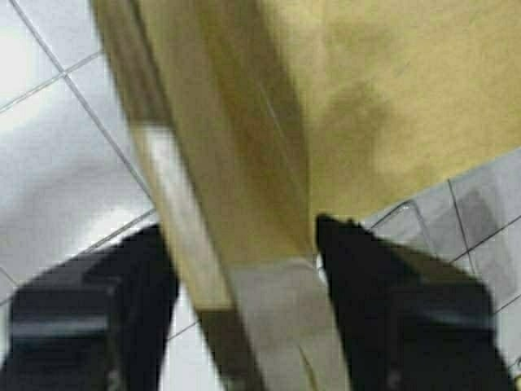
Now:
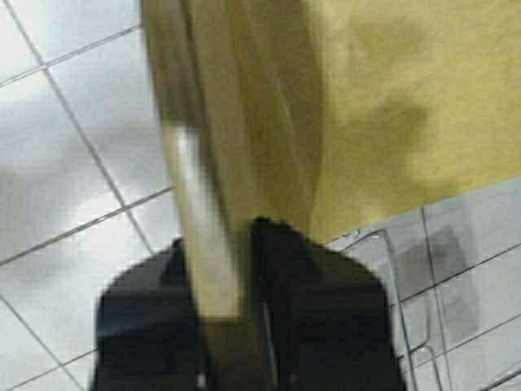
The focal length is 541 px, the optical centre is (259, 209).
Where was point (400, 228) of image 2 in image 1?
[427, 196]
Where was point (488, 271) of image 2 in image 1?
[519, 231]
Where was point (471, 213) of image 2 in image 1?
[496, 172]
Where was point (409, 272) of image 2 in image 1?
[441, 240]
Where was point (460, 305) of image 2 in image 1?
[495, 269]
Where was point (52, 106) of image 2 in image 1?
[75, 113]
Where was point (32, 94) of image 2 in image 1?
[54, 103]
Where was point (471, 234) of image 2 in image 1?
[498, 194]
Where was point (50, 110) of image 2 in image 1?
[74, 117]
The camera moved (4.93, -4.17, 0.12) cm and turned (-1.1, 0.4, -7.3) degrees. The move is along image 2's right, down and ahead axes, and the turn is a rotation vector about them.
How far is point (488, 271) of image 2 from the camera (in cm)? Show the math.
In image 1: (519, 231)
Lens distortion: small
Corrected for the turn = (519, 231) rotated by (1.1, -0.4, 7.3) degrees = (510, 253)
Disparity in x = 510 - 488 = 22 px
Pixels from centre = 510 - 259 = 251 px
Depth = (focal length · move right - pixels from centre · move ahead) / disparity = (541 · 4.93 - 251 · 0.12) / 22 = (2667.13 - 30.12) / 22 = 2637.01 / 22 = 119.9 cm
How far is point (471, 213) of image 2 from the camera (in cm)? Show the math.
In image 1: (496, 172)
Lens distortion: small
Corrected for the turn = (496, 172) rotated by (1.1, -0.4, 7.3) degrees = (495, 192)
Disparity in x = 495 - 471 = 24 px
Pixels from centre = 495 - 259 = 236 px
Depth = (focal length · move right - pixels from centre · move ahead) / disparity = (541 · 4.93 - 236 · 0.12) / 24 = (2667.13 - 28.32) / 24 = 2638.81 / 24 = 110.0 cm
